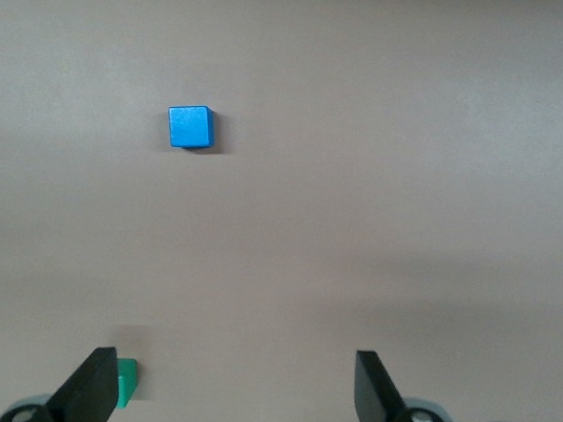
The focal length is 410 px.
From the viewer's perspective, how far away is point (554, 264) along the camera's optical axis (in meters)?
0.591

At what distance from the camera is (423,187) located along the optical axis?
571 millimetres

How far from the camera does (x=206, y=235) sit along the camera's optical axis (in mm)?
572

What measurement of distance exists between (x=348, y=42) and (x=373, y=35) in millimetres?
35

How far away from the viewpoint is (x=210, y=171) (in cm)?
56.0

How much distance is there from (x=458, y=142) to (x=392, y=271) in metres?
0.201

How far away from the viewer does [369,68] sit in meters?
0.547

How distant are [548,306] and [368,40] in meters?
0.460

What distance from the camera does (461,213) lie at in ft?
1.895

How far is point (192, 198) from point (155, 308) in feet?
0.559

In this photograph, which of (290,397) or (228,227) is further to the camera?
(290,397)

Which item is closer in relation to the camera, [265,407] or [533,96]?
[533,96]

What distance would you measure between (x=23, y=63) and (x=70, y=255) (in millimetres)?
270

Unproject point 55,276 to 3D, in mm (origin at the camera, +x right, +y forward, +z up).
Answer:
(-328, 574, -95)

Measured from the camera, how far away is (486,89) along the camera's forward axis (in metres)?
0.555

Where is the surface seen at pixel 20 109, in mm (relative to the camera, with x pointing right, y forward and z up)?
(-358, 541, 139)

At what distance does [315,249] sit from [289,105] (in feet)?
0.665

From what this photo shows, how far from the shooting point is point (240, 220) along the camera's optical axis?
1.872 ft

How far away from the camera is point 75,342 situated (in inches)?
23.17

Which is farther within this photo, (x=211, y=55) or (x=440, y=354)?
(x=440, y=354)

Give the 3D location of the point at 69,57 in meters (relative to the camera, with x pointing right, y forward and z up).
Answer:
(-0.285, 0.533, 0.207)
